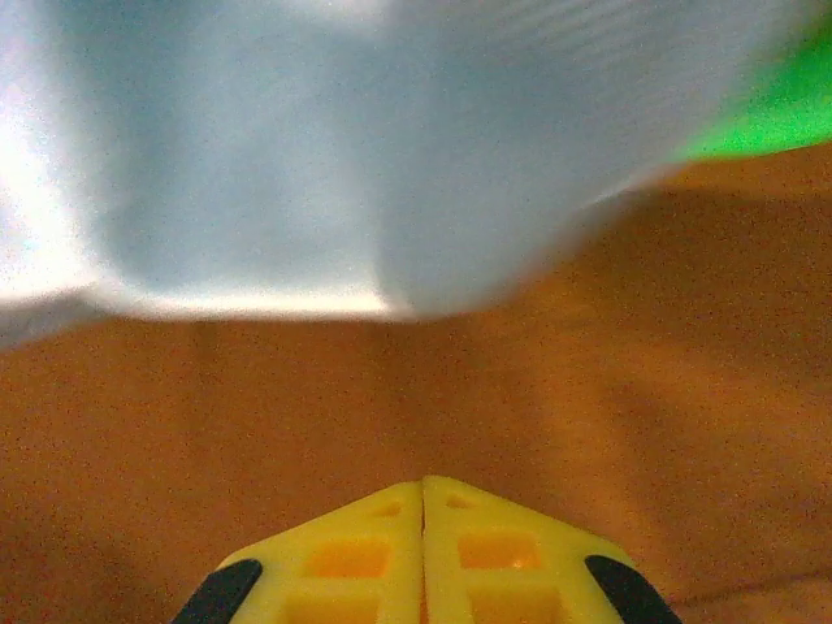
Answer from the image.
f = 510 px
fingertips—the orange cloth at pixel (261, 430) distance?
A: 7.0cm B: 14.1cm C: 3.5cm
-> B
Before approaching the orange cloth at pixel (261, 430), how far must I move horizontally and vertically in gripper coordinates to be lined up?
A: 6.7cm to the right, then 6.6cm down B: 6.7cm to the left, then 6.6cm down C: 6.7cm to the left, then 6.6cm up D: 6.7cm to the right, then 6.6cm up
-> B
